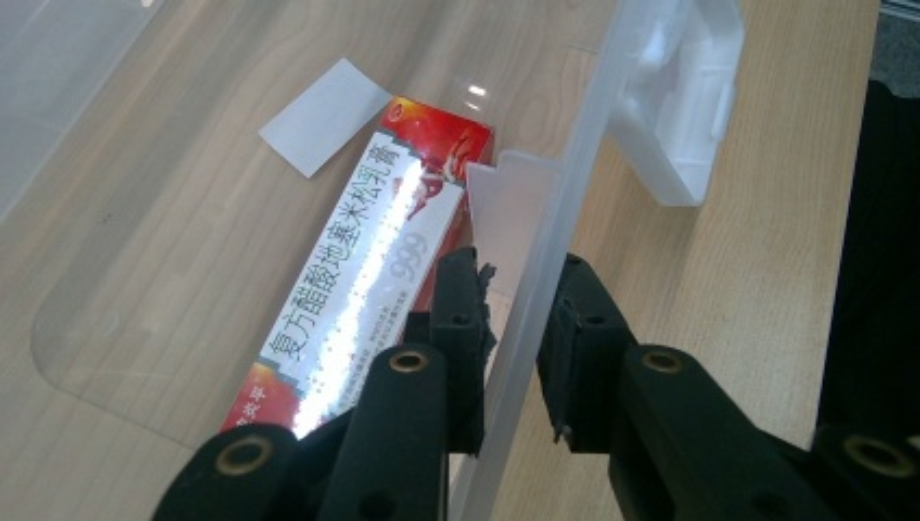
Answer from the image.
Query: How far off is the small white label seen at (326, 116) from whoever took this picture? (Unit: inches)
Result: 8.1 inches.
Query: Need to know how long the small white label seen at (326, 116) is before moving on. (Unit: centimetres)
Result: About 5.1 centimetres, I think.
